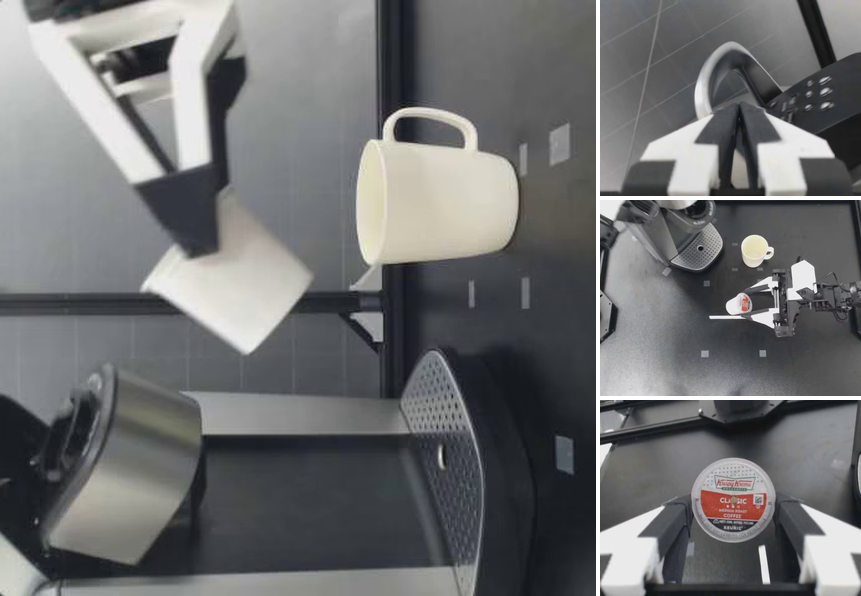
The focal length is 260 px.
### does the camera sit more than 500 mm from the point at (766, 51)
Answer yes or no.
No

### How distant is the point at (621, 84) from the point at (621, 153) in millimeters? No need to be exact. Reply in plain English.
94 mm

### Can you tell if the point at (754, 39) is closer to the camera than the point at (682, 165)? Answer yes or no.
No

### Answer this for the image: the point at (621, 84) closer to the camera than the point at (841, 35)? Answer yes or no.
Yes

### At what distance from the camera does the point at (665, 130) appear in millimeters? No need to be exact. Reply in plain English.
Its depth is about 346 mm.

